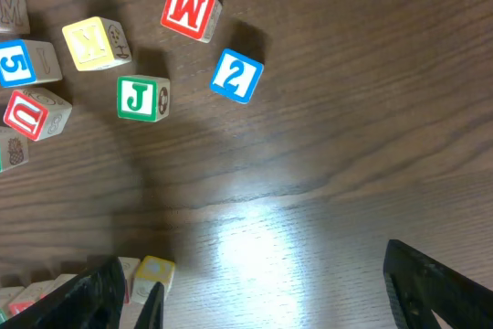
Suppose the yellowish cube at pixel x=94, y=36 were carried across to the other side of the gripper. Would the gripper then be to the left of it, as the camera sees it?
yes

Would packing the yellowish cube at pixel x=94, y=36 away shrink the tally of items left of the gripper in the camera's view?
yes

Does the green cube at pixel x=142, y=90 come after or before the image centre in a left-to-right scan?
before

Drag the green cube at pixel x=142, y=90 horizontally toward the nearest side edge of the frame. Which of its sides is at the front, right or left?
left

